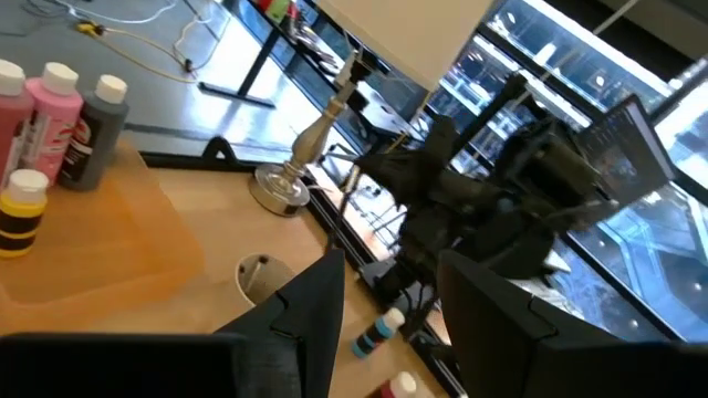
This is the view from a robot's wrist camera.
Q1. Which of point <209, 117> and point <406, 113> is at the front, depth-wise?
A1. Point <209, 117>

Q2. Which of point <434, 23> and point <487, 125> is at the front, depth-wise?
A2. Point <434, 23>

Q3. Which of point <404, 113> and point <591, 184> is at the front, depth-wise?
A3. Point <591, 184>

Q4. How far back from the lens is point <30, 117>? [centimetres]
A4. ~37 cm

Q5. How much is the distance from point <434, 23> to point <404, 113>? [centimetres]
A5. ~300 cm

